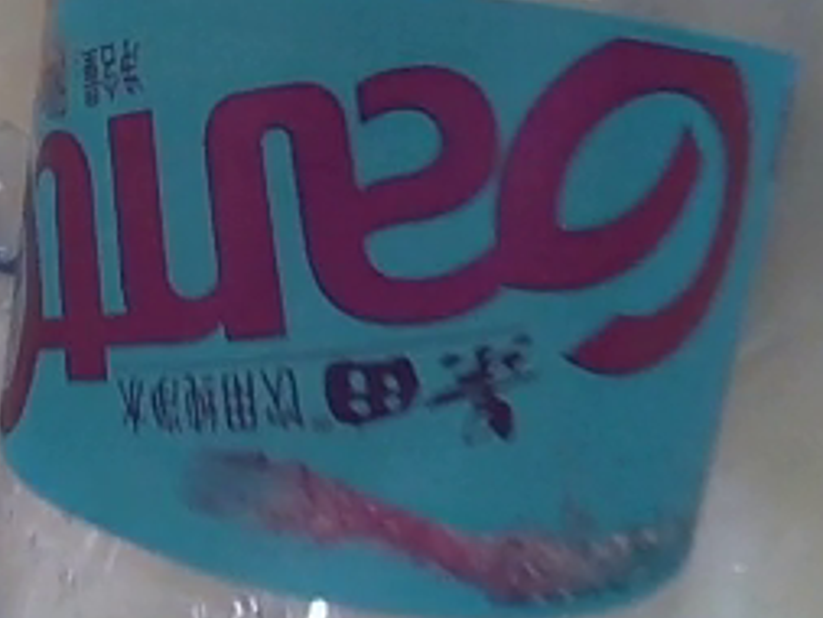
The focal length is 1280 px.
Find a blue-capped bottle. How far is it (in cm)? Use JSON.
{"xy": [528, 222], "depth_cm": 9.1}
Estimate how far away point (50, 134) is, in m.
0.106
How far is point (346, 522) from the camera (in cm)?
9.6
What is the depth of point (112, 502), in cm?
10.4
